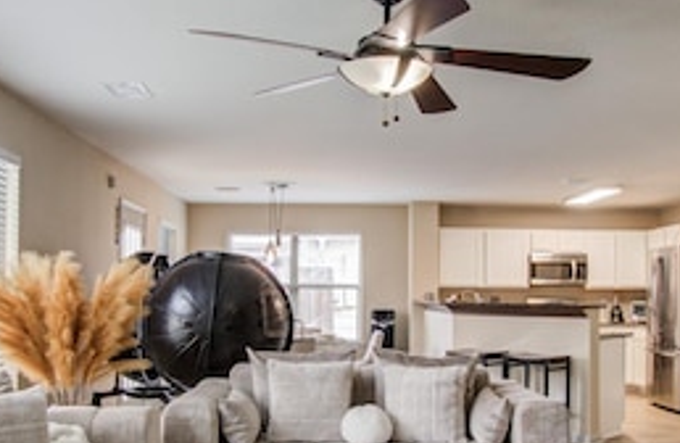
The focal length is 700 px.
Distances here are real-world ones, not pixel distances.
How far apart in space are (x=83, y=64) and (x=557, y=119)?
290 centimetres

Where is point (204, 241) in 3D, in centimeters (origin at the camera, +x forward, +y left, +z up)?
(952, 182, -32)

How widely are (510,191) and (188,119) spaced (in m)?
4.16

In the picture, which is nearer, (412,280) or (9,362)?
(9,362)

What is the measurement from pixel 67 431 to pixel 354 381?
5.32 feet

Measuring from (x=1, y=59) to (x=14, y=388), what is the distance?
1774 mm

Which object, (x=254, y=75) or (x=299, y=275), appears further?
(x=299, y=275)

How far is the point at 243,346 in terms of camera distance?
14.8ft

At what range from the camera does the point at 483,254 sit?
8.88 metres

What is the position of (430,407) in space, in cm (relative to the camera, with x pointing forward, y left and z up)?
(366, -50, -102)

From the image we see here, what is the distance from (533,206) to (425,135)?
4.32 m

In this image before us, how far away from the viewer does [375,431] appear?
355cm

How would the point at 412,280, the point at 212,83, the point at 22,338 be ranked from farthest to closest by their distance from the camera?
the point at 412,280 → the point at 212,83 → the point at 22,338

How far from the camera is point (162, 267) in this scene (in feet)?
19.6

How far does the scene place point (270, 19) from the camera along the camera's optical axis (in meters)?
3.08

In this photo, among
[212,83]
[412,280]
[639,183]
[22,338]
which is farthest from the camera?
[412,280]

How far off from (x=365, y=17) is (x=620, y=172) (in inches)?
166

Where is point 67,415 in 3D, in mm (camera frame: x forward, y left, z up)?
(3066, 1211, -876)

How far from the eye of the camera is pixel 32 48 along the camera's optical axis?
353 cm

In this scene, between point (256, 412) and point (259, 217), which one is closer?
point (256, 412)

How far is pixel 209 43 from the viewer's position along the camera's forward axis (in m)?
3.37

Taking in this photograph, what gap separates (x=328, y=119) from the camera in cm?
477

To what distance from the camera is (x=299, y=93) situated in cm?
410
